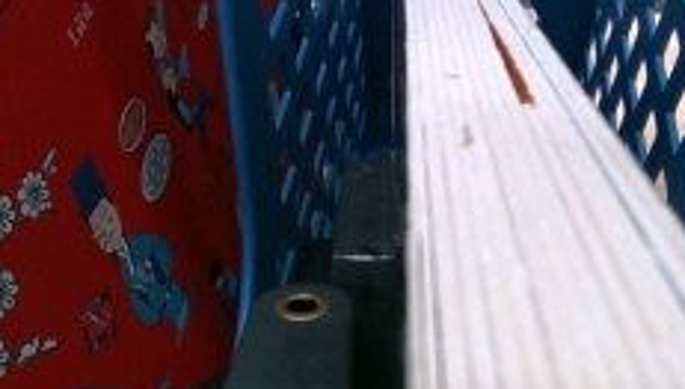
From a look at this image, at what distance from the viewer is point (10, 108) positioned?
0.335 feet

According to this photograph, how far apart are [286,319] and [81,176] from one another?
61 millimetres

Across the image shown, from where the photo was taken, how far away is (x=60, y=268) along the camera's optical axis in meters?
0.112

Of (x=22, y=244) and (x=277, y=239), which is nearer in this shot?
(x=22, y=244)

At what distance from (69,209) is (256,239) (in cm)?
3.2

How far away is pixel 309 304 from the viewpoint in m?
0.080

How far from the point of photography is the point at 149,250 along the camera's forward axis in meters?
0.139

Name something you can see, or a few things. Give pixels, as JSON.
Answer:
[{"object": "book", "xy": [535, 194]}]

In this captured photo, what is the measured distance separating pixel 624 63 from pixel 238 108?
0.376 ft

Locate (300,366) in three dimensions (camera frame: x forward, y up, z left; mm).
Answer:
(68, -18, 4)

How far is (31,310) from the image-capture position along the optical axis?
10.5 centimetres

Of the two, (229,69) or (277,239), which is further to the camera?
(277,239)

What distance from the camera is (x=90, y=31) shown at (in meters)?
0.123

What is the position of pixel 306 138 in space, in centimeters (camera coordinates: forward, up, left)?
(15.9, 1.4, 0.8)

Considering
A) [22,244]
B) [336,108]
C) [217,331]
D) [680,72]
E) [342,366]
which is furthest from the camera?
[336,108]

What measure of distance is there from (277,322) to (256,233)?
0.155 feet

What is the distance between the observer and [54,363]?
0.109m

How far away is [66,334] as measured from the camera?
0.367 feet
